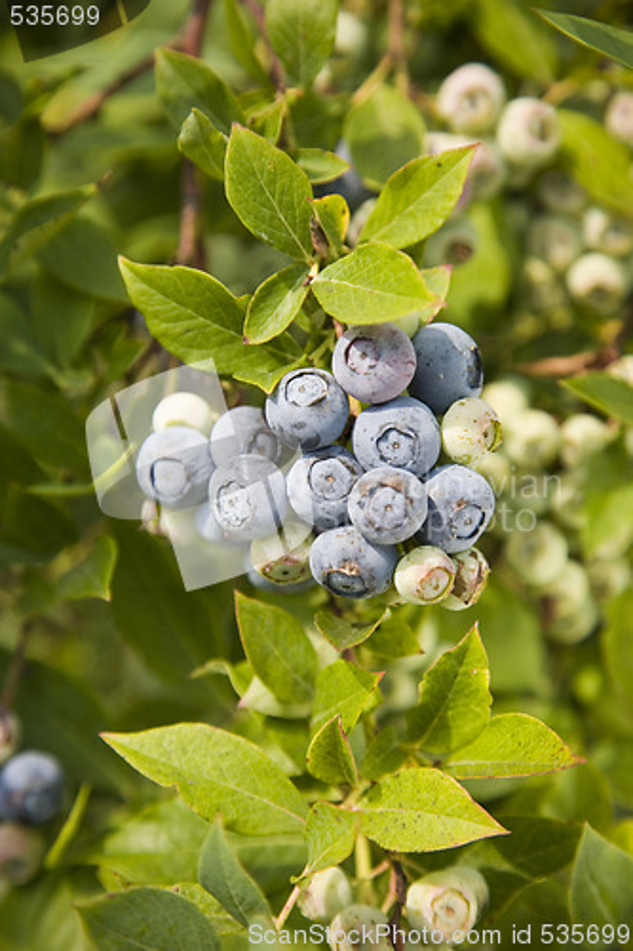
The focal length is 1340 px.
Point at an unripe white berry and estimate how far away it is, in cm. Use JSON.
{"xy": [447, 900], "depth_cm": 23.1}
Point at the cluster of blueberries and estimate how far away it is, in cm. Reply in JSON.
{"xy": [335, 482], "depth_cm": 21.3}
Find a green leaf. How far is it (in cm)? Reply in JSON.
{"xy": [217, 776], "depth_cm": 23.2}
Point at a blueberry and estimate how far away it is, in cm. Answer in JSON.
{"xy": [457, 508], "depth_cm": 21.2}
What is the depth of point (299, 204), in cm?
22.1
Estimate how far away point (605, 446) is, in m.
0.31
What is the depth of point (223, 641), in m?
0.30
